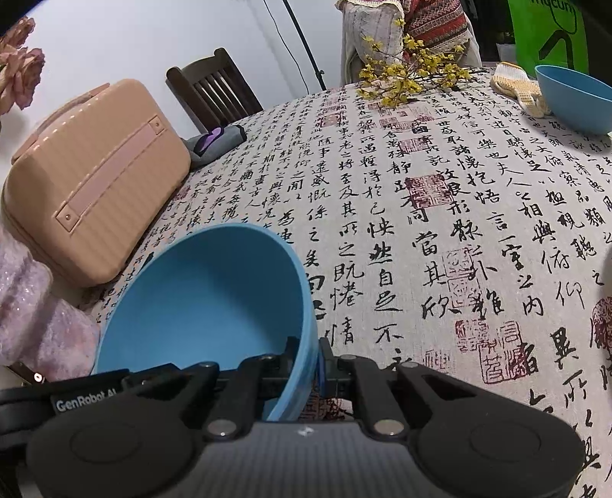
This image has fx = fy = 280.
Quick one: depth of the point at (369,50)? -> 71.2 cm.
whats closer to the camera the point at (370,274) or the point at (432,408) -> The point at (432,408).
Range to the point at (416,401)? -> 6.9 cm.
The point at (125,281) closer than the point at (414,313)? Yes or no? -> No.
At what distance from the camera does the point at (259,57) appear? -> 123.3 cm.
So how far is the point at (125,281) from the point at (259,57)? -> 152.4 cm.
